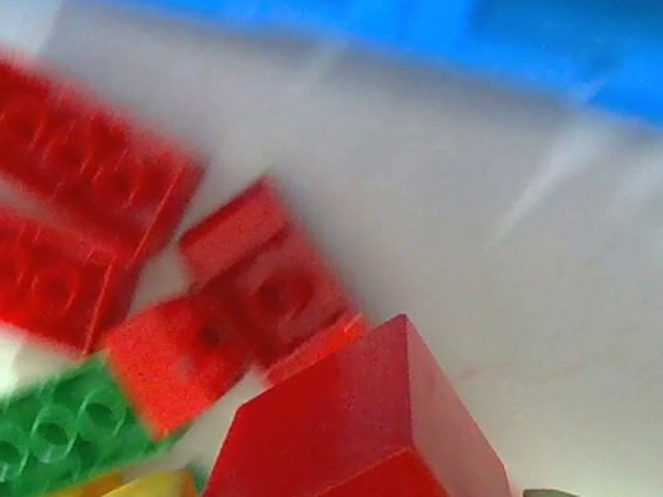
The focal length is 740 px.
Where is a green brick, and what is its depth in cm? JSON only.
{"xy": [40, 440], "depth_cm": 21.0}
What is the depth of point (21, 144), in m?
0.20
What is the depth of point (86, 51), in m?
0.22
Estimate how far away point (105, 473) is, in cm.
21.5
